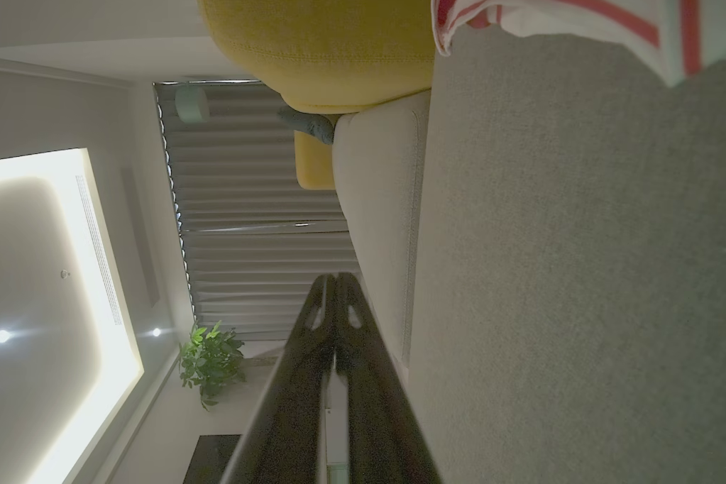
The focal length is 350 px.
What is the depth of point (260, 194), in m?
3.810
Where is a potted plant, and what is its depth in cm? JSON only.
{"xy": [208, 360], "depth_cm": 350.9}
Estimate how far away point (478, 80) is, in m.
0.242
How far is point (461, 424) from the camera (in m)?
0.281
